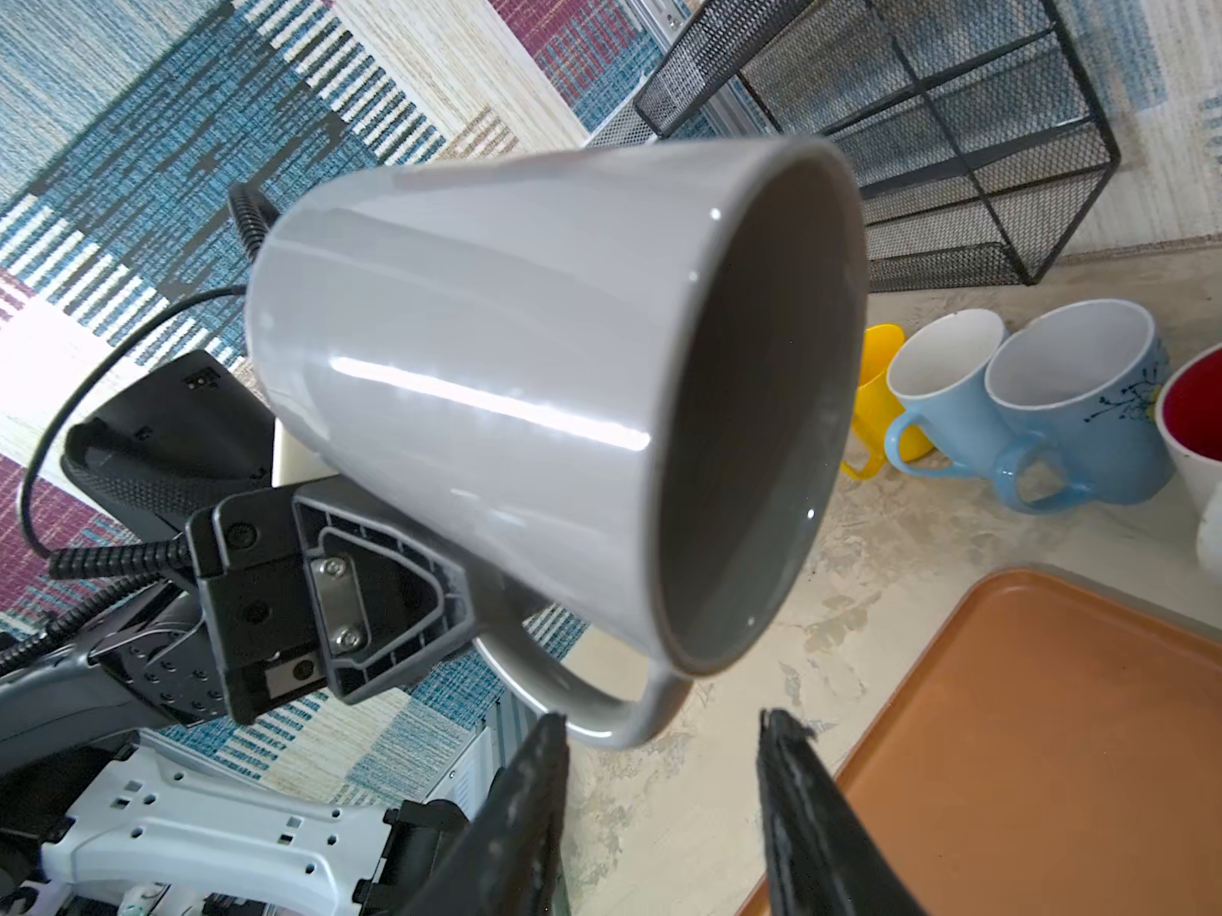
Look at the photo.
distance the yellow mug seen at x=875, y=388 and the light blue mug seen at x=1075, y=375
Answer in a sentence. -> The distance from the yellow mug seen at x=875, y=388 to the light blue mug seen at x=1075, y=375 is 131mm.
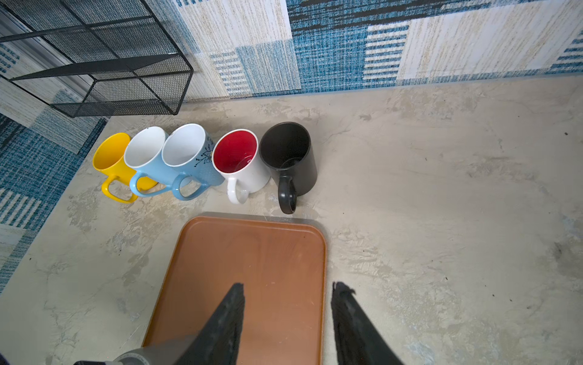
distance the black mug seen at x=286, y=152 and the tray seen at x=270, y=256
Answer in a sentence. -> The distance from the black mug seen at x=286, y=152 to the tray seen at x=270, y=256 is 171mm.
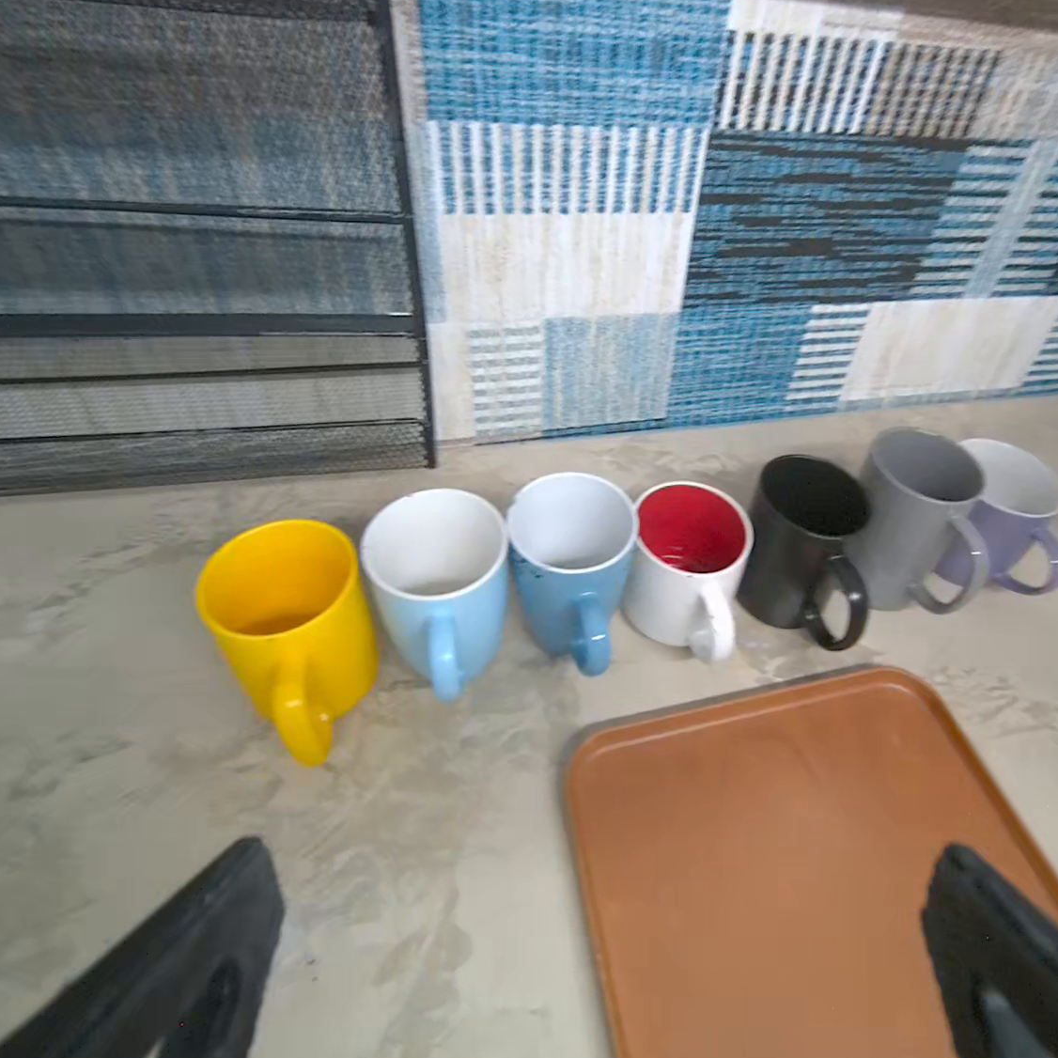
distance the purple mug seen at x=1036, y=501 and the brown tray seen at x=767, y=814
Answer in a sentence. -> The distance from the purple mug seen at x=1036, y=501 to the brown tray seen at x=767, y=814 is 334mm.
